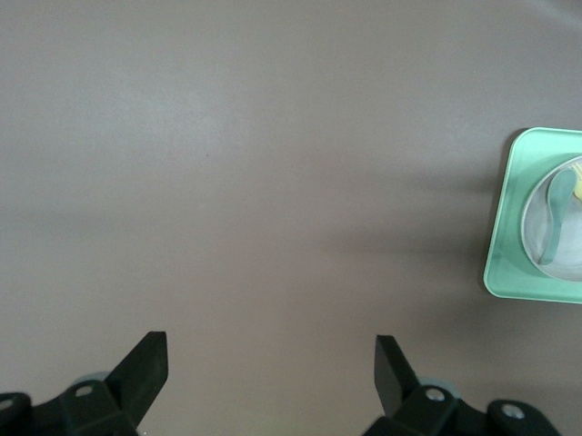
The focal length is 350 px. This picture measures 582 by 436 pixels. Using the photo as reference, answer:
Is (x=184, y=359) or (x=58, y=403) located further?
(x=184, y=359)

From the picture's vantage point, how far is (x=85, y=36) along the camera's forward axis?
0.494m

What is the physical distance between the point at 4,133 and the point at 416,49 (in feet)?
2.023

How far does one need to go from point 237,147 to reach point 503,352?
0.555 m

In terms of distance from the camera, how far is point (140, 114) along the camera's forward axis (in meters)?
0.516

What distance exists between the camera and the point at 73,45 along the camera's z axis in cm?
49.6

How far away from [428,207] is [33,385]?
733mm

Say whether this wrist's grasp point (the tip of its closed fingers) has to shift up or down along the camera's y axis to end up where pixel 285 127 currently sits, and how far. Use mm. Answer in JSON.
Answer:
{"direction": "up", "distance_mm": 202}

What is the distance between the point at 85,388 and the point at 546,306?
0.677m

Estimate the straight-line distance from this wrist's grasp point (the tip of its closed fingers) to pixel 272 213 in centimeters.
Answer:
38.9

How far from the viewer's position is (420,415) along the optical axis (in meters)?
0.095

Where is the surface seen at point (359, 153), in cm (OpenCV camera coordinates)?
(9.8, -10.3, 52.7)

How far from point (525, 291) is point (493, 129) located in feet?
0.867

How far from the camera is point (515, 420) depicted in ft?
0.301

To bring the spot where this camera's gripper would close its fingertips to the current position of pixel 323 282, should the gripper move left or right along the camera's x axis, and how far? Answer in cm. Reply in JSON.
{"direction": "right", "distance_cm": 5.8}

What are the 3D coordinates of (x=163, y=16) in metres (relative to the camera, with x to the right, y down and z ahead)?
(-0.183, -0.287, 0.488)

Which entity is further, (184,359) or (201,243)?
(184,359)

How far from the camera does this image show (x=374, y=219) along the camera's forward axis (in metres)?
0.547

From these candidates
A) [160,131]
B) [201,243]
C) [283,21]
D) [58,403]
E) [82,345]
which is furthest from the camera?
[82,345]

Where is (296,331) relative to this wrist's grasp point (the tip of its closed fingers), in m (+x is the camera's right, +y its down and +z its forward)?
(0.015, 0.121, 0.422)

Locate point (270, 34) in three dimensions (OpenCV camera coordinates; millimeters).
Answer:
(-33, -265, 493)

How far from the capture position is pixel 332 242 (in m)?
0.555

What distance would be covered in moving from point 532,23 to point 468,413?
584 mm

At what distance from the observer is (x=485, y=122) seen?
0.517 meters

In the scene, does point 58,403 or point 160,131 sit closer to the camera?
point 58,403

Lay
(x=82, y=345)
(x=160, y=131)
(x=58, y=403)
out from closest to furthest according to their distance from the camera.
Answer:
(x=58, y=403) < (x=160, y=131) < (x=82, y=345)

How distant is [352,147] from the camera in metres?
0.525
